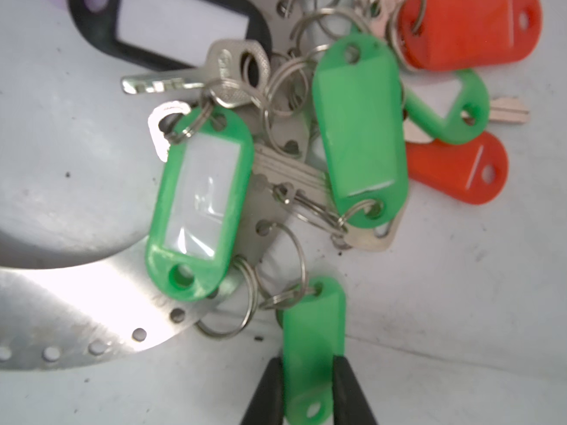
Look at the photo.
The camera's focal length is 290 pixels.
What's the camera's distance to the surface at x=164, y=82? In mm, please.

75

Would the surface at x=88, y=411 be more than 69 mm from the camera in this shot?

yes

How distant is the surface at x=328, y=305 from the surface at x=164, y=82? In mm, please.

74

Distance of the surface at x=27, y=393 from the lens? In mm, please.

94

